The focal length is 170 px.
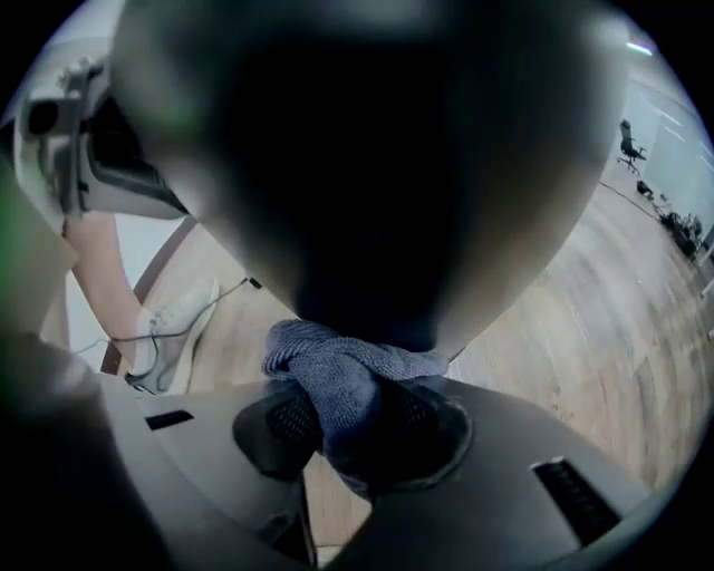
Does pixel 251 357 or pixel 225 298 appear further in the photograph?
pixel 225 298

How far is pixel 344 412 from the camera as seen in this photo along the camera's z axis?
0.064 meters

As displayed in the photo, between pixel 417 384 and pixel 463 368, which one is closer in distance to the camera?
pixel 417 384

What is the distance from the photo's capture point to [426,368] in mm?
80

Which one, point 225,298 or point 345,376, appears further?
point 225,298

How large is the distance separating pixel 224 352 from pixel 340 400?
0.307 meters

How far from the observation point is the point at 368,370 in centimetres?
7.4

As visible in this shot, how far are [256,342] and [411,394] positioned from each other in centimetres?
27.3

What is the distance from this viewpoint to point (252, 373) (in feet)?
0.719

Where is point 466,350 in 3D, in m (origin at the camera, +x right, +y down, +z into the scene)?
(0.138, 0.084, 0.177)

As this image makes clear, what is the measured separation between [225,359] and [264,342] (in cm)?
9.2

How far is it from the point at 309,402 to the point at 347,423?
2.0 centimetres

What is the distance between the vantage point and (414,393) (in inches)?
2.42

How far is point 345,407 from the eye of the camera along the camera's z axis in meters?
0.064

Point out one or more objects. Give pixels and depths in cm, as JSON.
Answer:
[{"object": "blue cloth", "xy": [344, 375], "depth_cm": 6.7}]

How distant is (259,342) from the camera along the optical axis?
0.819 ft

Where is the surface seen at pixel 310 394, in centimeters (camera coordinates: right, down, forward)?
(-1.9, 5.0, 6.6)

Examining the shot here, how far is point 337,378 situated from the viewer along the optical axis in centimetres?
6.6
